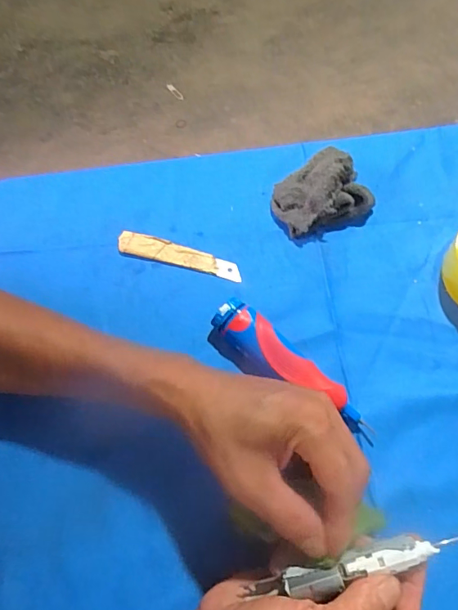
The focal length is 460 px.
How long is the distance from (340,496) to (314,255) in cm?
24.1

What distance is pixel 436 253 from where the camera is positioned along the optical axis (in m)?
0.45

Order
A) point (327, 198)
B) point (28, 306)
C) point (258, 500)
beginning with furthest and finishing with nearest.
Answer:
point (327, 198) → point (28, 306) → point (258, 500)

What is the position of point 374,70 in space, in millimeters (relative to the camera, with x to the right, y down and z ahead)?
(463, -747, 1454)

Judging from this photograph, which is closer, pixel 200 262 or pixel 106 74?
pixel 200 262

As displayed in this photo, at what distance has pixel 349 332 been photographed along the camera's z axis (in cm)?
41.0

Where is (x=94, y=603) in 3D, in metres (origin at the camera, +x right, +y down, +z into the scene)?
(-0.094, 0.208, 0.318)

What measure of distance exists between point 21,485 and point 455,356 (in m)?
0.38

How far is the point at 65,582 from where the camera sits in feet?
1.06

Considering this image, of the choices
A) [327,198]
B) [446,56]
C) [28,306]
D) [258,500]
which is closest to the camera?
[258,500]

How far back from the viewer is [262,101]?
1.43m

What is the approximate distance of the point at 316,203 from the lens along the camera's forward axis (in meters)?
0.44

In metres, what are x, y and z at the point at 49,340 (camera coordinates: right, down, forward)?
(-0.127, 0.025, 0.322)

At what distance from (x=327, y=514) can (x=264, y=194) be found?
0.31 metres

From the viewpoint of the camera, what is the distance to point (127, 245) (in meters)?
0.44

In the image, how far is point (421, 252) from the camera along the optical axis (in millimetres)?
449

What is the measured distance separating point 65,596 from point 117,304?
0.23 metres

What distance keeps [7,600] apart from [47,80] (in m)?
1.53

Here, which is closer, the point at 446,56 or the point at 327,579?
the point at 327,579

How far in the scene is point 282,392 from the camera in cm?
28.5

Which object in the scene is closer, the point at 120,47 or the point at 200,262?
the point at 200,262

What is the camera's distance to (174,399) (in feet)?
0.97

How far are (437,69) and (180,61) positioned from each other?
81.4 cm
